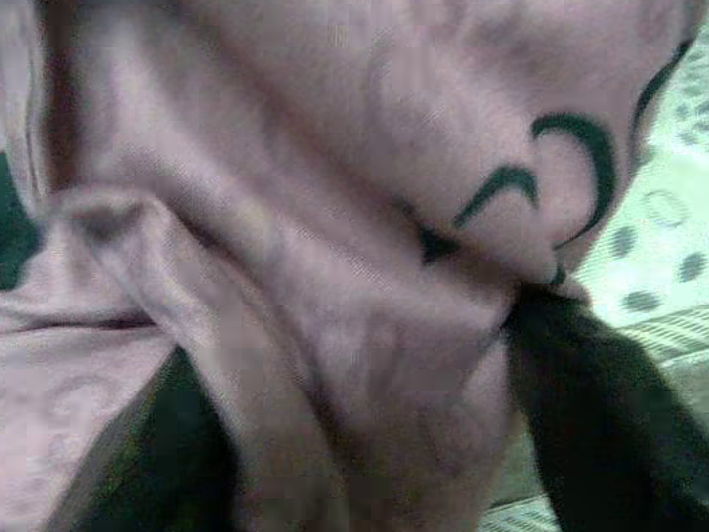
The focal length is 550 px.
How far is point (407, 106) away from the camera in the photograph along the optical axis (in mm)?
70

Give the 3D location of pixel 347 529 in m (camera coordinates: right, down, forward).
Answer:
(-0.001, 0.043, 0.088)

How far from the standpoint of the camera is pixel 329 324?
0.084 meters

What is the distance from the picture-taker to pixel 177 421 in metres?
0.063

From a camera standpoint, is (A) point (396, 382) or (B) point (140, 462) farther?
(A) point (396, 382)

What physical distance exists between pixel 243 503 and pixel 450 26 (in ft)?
0.223

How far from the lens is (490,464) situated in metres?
0.100

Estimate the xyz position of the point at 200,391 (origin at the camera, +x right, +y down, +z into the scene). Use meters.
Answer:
(-0.019, 0.015, 0.066)

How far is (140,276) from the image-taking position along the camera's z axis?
0.240 ft

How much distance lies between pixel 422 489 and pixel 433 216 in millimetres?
51

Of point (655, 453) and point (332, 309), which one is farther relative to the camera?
point (332, 309)

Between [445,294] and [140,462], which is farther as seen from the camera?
[445,294]

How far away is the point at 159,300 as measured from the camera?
0.071 meters

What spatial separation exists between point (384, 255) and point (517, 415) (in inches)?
1.54

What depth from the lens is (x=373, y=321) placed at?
3.32 inches

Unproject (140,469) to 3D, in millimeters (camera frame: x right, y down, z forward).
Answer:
(-24, 23, 60)

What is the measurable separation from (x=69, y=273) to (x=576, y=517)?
8.7 centimetres

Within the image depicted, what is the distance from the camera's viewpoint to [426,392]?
91 mm

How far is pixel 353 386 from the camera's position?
3.44 inches

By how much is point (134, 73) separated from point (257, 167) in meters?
0.020

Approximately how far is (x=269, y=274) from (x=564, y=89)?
0.166ft
